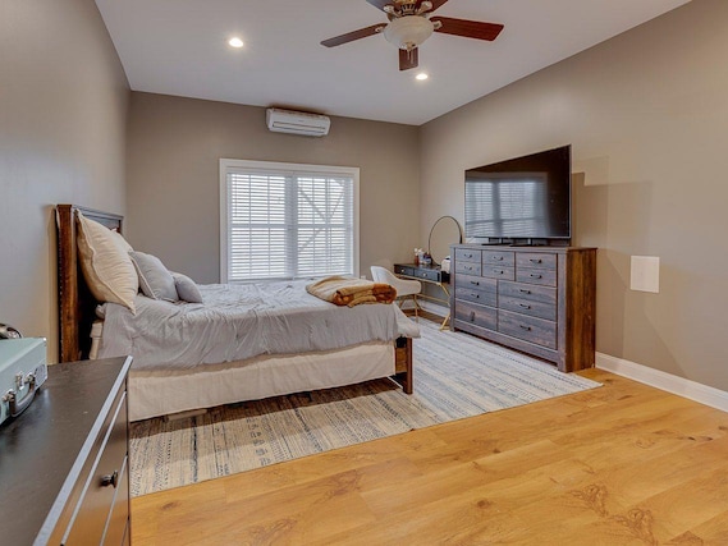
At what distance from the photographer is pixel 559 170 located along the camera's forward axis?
3465mm

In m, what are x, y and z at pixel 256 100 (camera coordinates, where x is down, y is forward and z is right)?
(-2.03, 4.57, -1.27)

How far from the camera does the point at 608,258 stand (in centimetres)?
344

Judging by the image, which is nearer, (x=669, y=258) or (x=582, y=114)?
(x=669, y=258)

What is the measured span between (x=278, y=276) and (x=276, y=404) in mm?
2656

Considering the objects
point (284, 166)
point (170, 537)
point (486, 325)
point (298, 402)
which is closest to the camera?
point (170, 537)

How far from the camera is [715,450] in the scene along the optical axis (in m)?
2.19

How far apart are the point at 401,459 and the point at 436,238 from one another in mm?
3839

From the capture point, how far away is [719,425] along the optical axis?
98.2 inches

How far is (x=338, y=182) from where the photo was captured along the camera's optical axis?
538cm

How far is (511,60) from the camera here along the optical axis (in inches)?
146

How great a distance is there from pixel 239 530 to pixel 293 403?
1.16 meters

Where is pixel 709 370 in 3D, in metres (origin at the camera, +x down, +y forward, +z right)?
(0.67, 2.83, 2.37)

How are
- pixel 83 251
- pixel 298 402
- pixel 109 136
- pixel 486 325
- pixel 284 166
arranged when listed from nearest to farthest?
1. pixel 83 251
2. pixel 298 402
3. pixel 109 136
4. pixel 486 325
5. pixel 284 166

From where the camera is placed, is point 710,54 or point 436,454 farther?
point 710,54

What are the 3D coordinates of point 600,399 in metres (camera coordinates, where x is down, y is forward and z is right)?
(0.89, 2.84, 1.65)

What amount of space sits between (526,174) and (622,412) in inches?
85.5

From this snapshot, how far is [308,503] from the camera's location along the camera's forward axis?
5.56ft

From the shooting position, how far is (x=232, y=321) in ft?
7.60

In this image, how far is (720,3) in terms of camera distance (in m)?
2.70

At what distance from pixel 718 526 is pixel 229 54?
14.1ft

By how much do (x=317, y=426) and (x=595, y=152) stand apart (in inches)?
127

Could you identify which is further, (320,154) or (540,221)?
(320,154)
